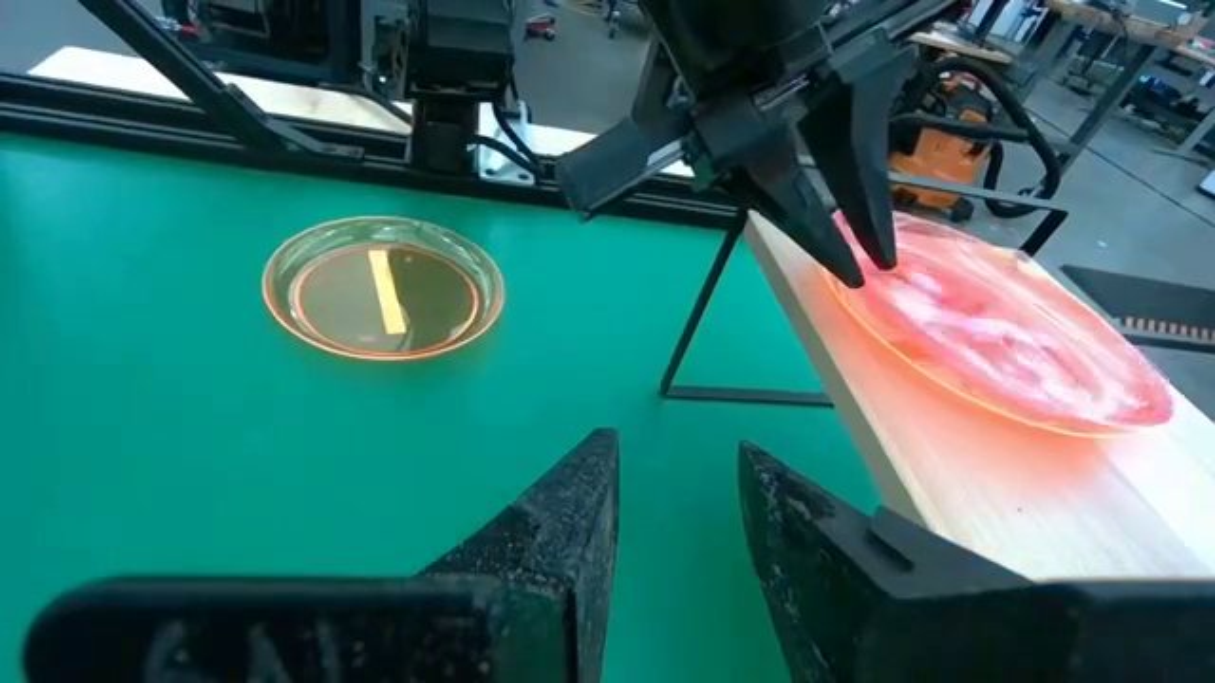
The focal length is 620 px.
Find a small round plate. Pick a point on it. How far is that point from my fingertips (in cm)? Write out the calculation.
Where the fingertips would meet: at (669, 449), depth: about 10.9 cm
Small round plate: at (382, 287), depth: about 42.7 cm
Forward = object depth - fingertip depth = 42.7 - 10.9 = 31.8 cm
Right of the fingertips: about -16.9 cm
Down from the fingertips: about -5.8 cm
Total distance = sqrt(forward^2 + right^2 + down^2) = sqrt(31.8^2 + (-16.9)^2 + (-5.8)^2) = 36.5 cm
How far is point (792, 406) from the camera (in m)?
0.441
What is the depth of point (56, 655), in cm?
3.8
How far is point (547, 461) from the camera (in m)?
0.354
